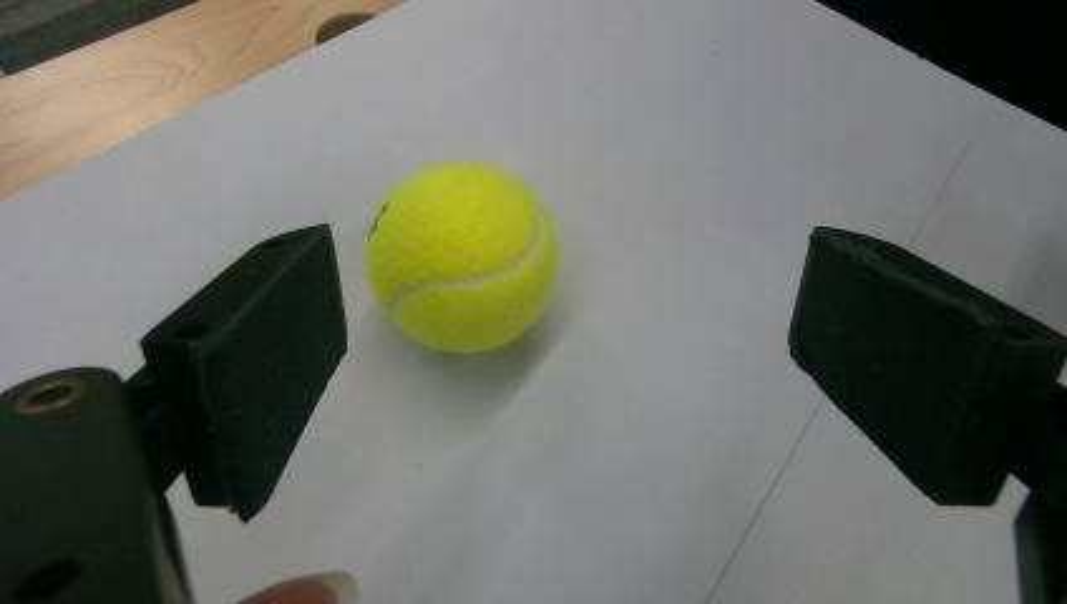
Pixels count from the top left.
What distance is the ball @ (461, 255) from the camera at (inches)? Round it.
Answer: 6 inches.
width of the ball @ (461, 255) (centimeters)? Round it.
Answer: 6 centimeters.
